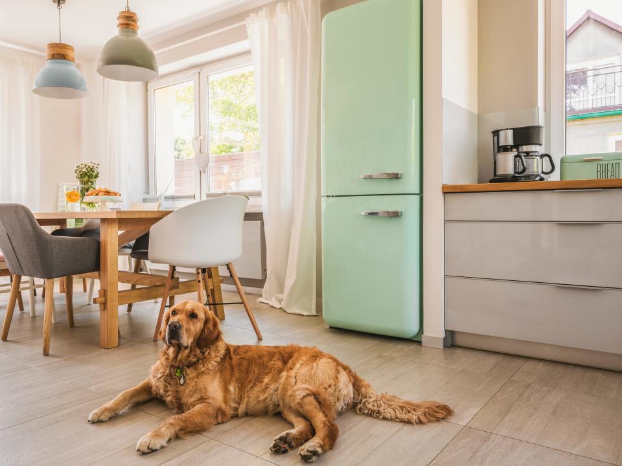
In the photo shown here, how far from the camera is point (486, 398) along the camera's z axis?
5.92 feet

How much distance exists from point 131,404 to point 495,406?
4.35ft

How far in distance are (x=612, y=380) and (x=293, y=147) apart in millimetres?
2536

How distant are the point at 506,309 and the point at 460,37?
61.2 inches

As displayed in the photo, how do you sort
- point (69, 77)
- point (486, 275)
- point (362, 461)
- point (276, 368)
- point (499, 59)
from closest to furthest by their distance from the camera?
1. point (362, 461)
2. point (276, 368)
3. point (486, 275)
4. point (499, 59)
5. point (69, 77)

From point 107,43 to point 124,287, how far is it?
7.96ft

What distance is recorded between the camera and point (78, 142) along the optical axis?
5652 mm

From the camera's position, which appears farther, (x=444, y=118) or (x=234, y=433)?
(x=444, y=118)

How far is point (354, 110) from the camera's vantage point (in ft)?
8.95

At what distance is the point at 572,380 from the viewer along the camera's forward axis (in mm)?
1985

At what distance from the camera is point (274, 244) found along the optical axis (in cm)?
368

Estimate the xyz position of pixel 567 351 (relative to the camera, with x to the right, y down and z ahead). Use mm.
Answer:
(1215, 562, 2199)

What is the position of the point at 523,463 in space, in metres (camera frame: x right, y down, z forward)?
(0.60, 0.66, 1.32)

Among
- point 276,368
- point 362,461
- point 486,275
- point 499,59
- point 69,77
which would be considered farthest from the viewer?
point 69,77

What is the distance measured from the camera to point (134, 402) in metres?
1.67

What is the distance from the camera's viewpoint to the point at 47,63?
346 centimetres

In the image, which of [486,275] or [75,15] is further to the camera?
[75,15]

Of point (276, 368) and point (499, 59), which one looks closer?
point (276, 368)

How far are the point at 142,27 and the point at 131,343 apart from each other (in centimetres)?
346

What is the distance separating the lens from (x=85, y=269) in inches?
101

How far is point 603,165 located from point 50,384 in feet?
9.20

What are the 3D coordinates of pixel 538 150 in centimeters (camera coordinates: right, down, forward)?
(127, -46, 259)

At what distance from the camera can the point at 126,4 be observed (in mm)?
4133
